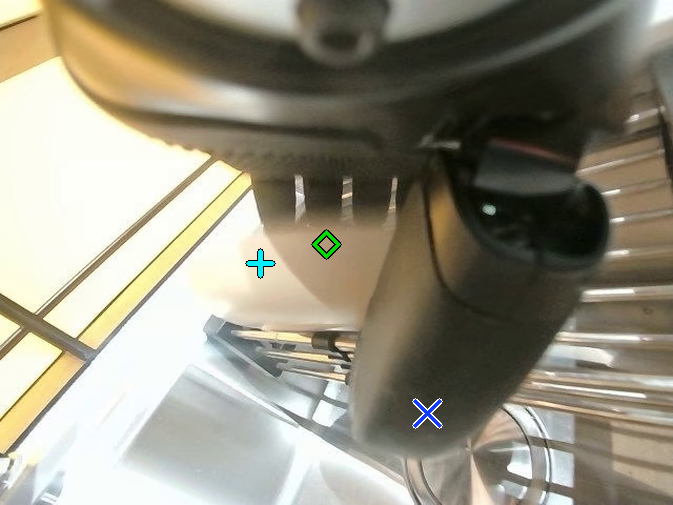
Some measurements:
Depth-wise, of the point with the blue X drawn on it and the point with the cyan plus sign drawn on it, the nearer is the point with the blue X drawn on it.
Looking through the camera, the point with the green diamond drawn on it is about 0.112 meters away.
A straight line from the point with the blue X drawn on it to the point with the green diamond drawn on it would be 0.063 meters long.
